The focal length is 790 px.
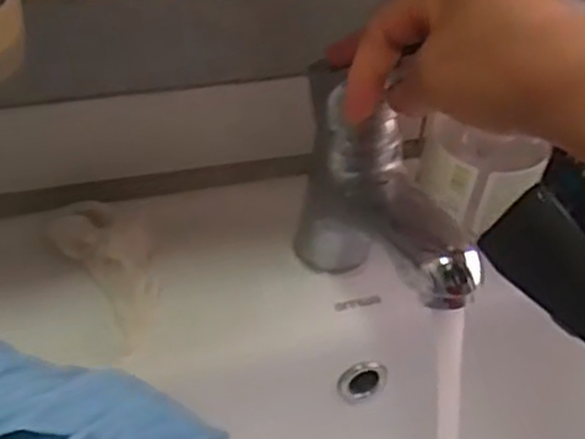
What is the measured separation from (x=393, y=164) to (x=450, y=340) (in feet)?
0.324

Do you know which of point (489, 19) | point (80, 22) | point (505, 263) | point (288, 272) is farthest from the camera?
point (288, 272)

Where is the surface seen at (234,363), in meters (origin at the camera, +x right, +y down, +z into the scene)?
(-0.033, 0.081, 0.445)

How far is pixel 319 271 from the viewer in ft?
1.511

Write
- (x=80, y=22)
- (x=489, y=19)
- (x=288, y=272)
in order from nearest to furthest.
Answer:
1. (x=489, y=19)
2. (x=80, y=22)
3. (x=288, y=272)

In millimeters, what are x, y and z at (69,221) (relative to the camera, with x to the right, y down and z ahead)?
(-126, 1, 442)

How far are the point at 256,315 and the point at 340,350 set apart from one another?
0.175ft

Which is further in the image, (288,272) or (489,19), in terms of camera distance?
(288,272)

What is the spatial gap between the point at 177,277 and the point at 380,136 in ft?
0.463

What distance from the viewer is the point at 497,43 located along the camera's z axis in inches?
11.19

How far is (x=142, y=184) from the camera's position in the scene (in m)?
0.504

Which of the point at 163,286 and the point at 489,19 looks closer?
the point at 489,19

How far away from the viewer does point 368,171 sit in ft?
1.318

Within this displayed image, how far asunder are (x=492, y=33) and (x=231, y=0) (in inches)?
7.25

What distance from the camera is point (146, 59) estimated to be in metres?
0.441

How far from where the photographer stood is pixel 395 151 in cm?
40.4

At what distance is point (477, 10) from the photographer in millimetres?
290

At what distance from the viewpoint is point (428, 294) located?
33.8cm

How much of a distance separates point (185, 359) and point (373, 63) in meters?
0.196

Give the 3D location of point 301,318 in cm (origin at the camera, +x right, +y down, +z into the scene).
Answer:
(0.5, 5.7, 45.7)

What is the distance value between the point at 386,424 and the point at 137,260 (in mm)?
177

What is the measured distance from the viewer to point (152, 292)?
431 mm

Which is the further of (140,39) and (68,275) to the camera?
(68,275)
